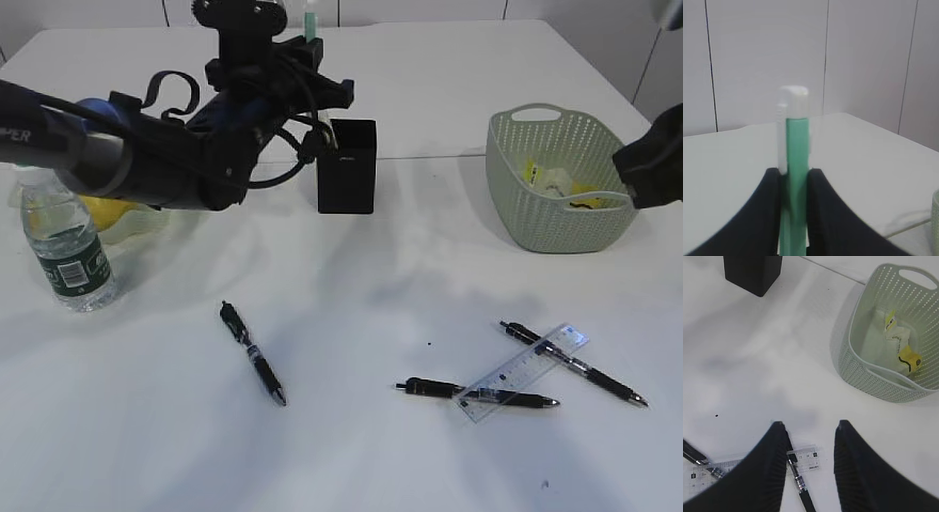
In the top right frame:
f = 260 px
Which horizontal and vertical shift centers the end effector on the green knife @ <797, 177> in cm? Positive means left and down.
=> -0.1, -0.9
